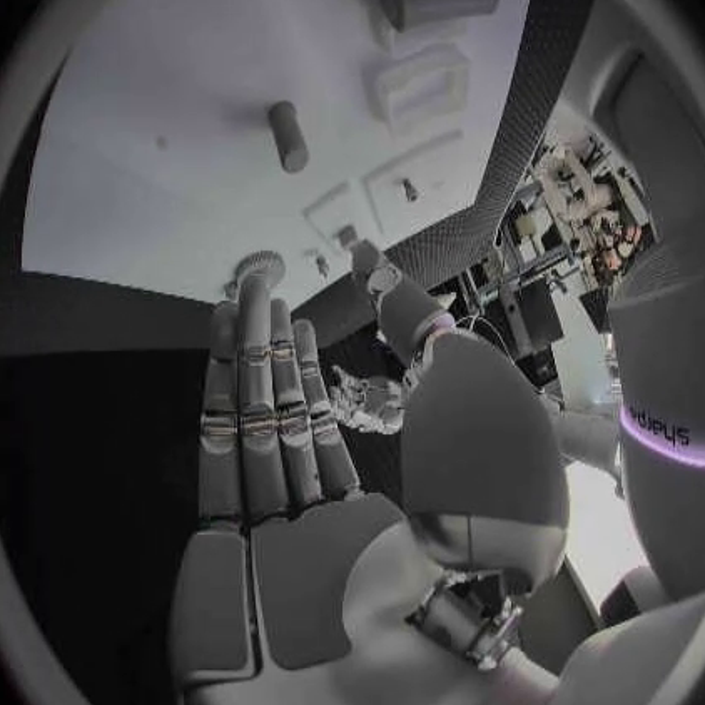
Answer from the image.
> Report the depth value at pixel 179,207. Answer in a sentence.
The distance from the camera to pixel 179,207 is 5.0 inches.
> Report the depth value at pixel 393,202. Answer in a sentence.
The distance from the camera to pixel 393,202 is 9.7 inches.
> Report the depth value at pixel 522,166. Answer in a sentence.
The distance from the camera to pixel 522,166 is 9.6 inches.
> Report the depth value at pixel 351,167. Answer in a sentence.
The distance from the camera to pixel 351,167 is 7.1 inches.
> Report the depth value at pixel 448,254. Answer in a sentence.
The distance from the camera to pixel 448,254 is 19.2 inches.
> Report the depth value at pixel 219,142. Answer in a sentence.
The distance from the camera to pixel 219,142 is 4.2 inches.
